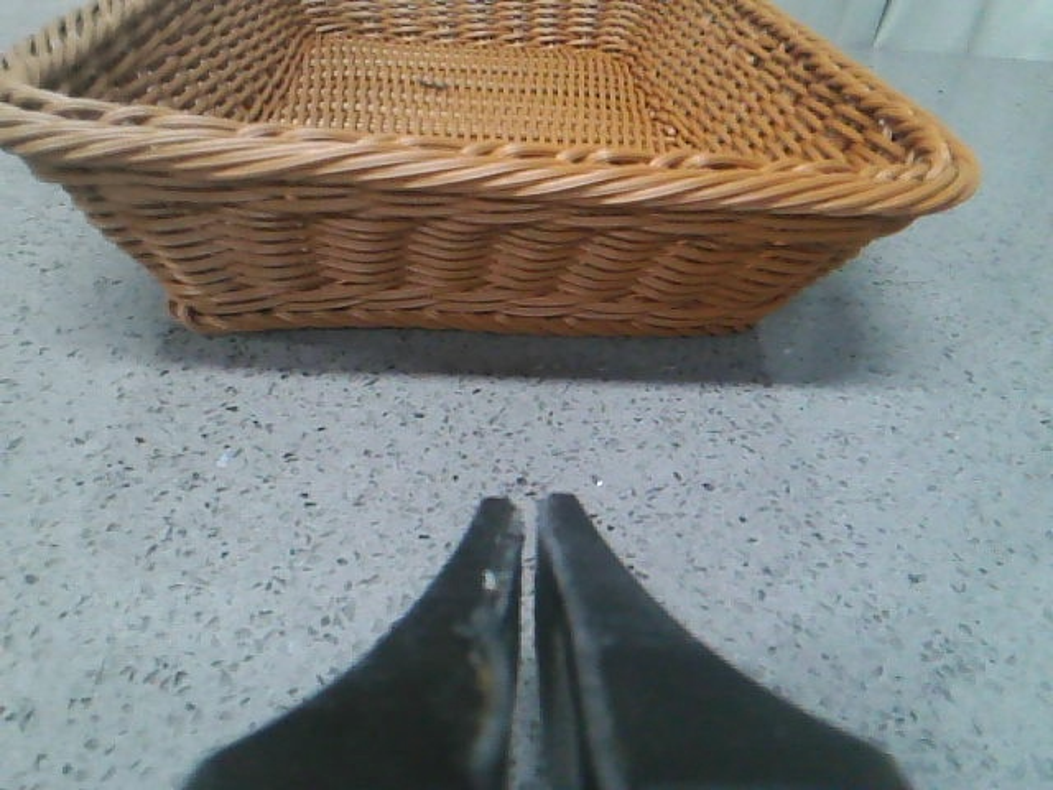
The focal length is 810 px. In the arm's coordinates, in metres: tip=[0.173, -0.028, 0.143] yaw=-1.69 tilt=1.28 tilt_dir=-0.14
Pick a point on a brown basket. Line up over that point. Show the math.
Brown basket: at (502, 165)
Spot straight below the gripper: (496, 733)
Gap right in the picture: about -0.009 m
Gap up in the picture: about 0.090 m
Picture right, in the arm's axes = (cos(yaw), sin(yaw)) = (cos(-1.69), sin(-1.69)) = (-0.119, -0.993)
Picture up, in the arm's axes = (-sin(yaw), cos(yaw)) = (0.993, -0.119)
Move = gap right * picture right + gap up * picture up = -0.009 * (-0.119, -0.993) + 0.090 * (0.993, -0.119) = (0.090, -0.002) m
Goal = tip + move = (0.173, -0.028) + (0.090, -0.002) = (0.263, -0.030) m
Length of the move = sqrt(0.090^2 + (-0.002)^2) = 0.090 m
Lined up already (within 0.02 m)? 0.090 >= 0.02, so no
